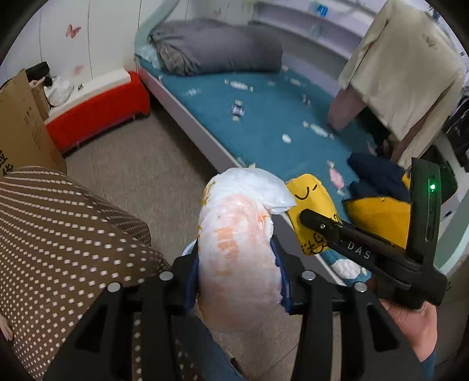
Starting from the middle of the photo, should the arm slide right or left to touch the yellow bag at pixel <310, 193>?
right
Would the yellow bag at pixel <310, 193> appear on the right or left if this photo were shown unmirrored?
right
